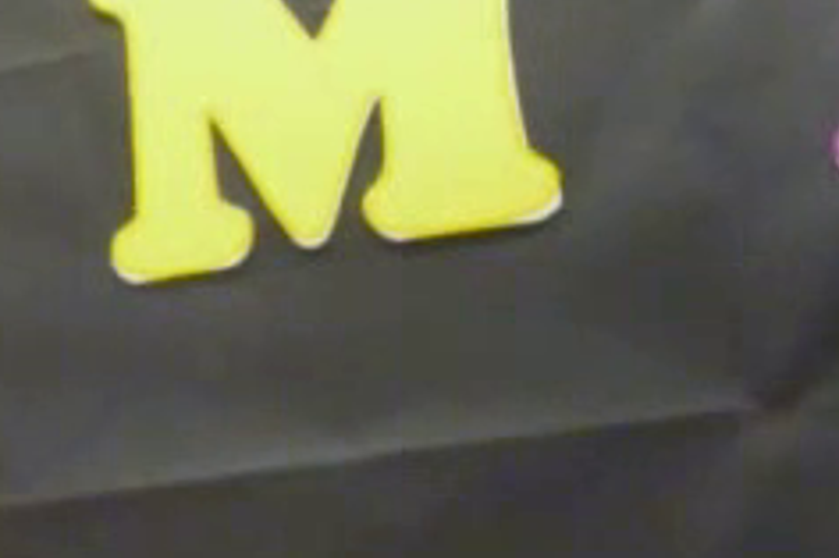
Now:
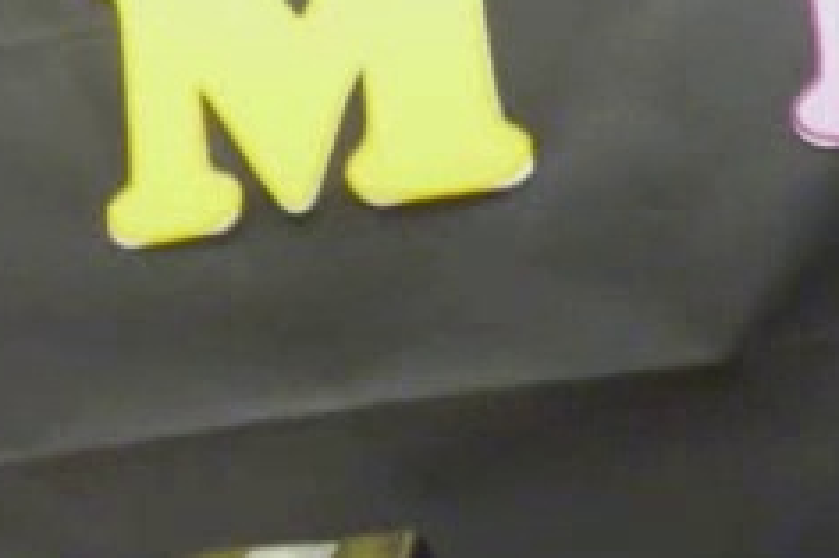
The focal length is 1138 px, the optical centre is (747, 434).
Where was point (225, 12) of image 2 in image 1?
[236, 34]
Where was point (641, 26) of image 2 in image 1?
[675, 51]
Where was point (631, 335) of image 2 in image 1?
[665, 386]
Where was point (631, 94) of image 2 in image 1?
[663, 123]
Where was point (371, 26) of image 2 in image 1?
[389, 50]
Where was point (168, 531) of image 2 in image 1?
out of view
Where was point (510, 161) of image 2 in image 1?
[535, 195]
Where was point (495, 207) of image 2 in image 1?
[519, 244]
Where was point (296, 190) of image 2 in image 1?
[310, 222]
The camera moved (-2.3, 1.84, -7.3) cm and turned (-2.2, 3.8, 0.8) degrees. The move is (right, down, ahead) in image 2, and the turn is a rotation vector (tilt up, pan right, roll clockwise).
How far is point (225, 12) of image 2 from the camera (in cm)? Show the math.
In image 1: (236, 34)
Lens distortion: too large to triangulate
Depth by eye ≈ 79.0 cm
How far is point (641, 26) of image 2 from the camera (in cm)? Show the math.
In image 1: (675, 51)
Lens distortion: too large to triangulate
Depth by eye ≈ 85.3 cm
